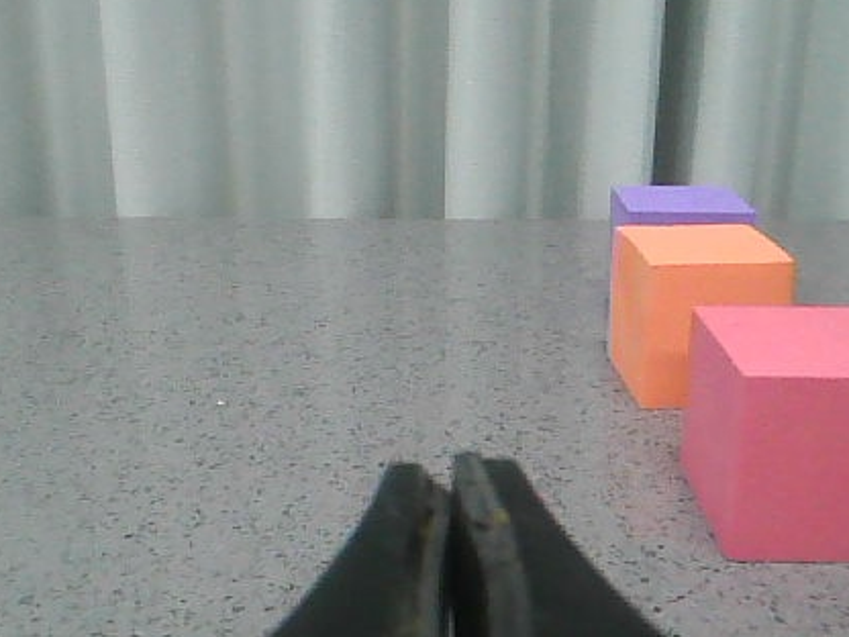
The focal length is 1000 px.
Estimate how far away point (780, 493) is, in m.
0.29
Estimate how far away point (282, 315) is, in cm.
50.9
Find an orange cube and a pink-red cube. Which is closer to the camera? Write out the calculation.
Orange cube: at (670, 268), depth ≈ 38.6 cm
Pink-red cube: at (819, 415), depth ≈ 28.5 cm
Compare the depths: 28.5 < 38.6
Answer: pink-red cube
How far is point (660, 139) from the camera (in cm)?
73.5
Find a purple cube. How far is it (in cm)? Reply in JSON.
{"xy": [637, 203], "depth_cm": 49.2}
